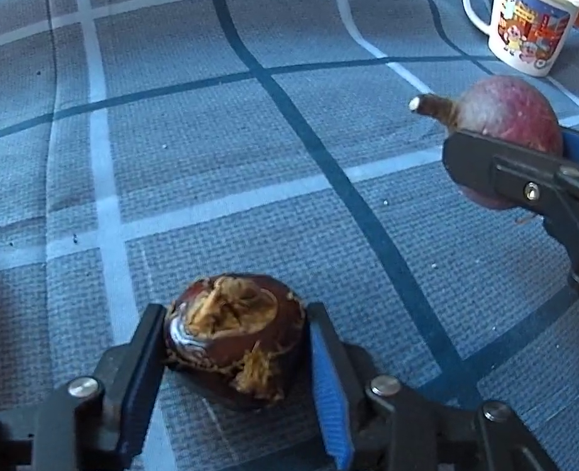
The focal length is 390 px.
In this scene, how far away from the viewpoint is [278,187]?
0.172 metres

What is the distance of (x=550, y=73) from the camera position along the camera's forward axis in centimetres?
32.1

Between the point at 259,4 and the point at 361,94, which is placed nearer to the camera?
the point at 361,94

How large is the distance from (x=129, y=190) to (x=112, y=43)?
15.3 centimetres

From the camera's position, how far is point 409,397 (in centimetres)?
7.8

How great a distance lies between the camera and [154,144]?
7.14 inches

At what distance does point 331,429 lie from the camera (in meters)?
0.080

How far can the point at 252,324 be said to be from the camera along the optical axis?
10.0 centimetres

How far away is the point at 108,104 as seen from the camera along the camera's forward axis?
0.663ft

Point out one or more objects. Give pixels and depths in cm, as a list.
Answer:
- dark brown fruit (234, 352): 9.6 cm

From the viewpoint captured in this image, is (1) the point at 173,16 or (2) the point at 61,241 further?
(1) the point at 173,16

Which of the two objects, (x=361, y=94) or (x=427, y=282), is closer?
(x=427, y=282)

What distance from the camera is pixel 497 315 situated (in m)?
0.143

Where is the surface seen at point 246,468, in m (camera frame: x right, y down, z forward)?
(-0.011, 0.071, 0.101)

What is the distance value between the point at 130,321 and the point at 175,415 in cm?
3.8

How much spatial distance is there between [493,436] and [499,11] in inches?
15.00

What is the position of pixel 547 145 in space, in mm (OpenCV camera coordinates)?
(91, -29, 109)

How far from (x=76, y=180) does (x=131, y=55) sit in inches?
5.02
